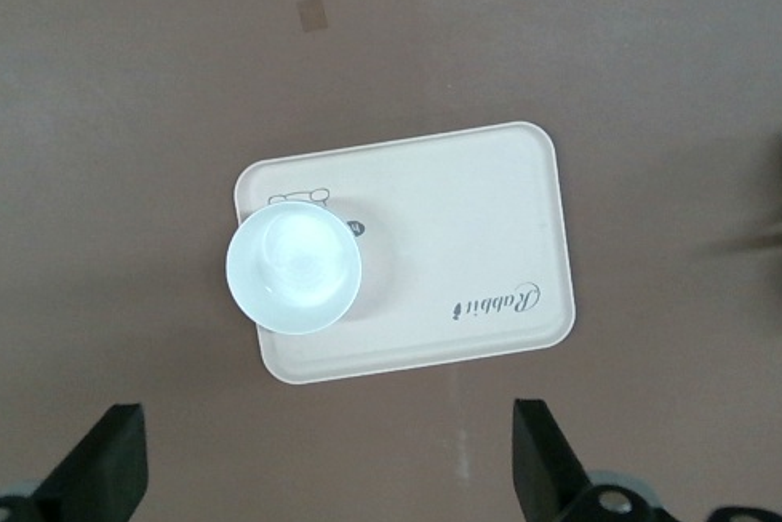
- Please estimate how far the white bowl-shaped cup located at x=295, y=269 lies ahead of the gripper tips along its pointing axis. Answer in millimetres.
- Approximately 416 millimeters
- Does the hand's line of travel pass the white bowl-shaped cup located at x=295, y=269 at a distance of 50 millimeters or less? Answer yes or no.
- No
- Tell me the along-axis distance from the gripper's tips to the tray located at x=478, y=221. Answer in millimetres.
- Approximately 431 millimeters
- How should I move, left or right, to get my gripper in line with the tray located at x=478, y=221?
- Right
